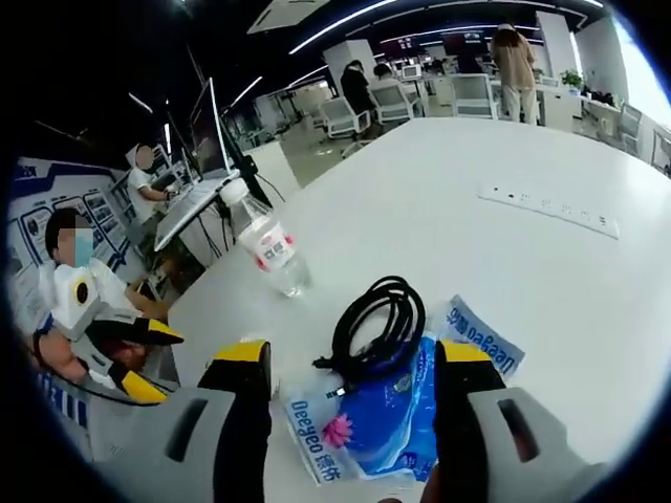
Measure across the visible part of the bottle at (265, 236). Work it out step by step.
Physical size ~ 4.8 cm
Edge pixels: (247, 250), (280, 225)
Size in the image = sqrt((280 - 247)**2 + (250 - 225)**2) = 41 px
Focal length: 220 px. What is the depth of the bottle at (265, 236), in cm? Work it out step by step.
Distance from the camera = focal length * physical size / size in the image = 220 * 4.8 / 41 = 25.8 cm
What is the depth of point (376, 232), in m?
0.353
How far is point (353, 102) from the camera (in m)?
2.552
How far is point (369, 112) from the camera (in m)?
2.690
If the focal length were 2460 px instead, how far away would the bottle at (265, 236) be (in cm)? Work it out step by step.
Distance from the camera = focal length * physical size / size in the image = 2460 * 4.8 / 41 = 288.0 cm
